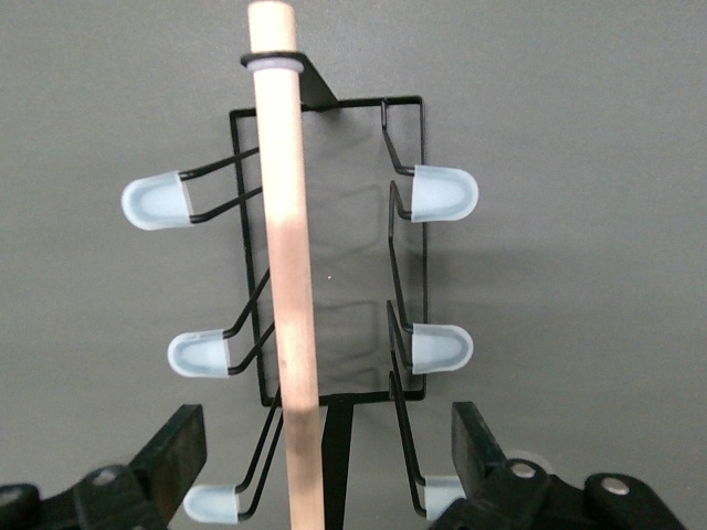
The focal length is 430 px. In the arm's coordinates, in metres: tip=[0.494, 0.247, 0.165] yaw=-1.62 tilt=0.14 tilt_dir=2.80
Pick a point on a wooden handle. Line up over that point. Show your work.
Wooden handle: at (271, 19)
Spot straight below the gripper: (330, 431)
Error right in the picture ≈ -0.012 m
Error up in the picture ≈ 0.140 m
Picture right, in the arm's axes = (cos(yaw), sin(yaw)) = (cos(-1.62), sin(-1.62)) = (-0.049, -0.999)
Picture up, in the arm's axes = (-sin(yaw), cos(yaw)) = (0.999, -0.049)
Move = error right · picture right + error up · picture up = -0.012 · (-0.049, -0.999) + 0.140 · (0.999, -0.049) = (0.140, 0.005) m
Goal = tip + move = (0.494, 0.247) + (0.140, 0.005) = (0.634, 0.252) m
Length of the move = √(0.140² + 0.005²) = 0.140 m
Lined up to begin with (within 0.02 m)? 0.140 ≥ 0.02, so no
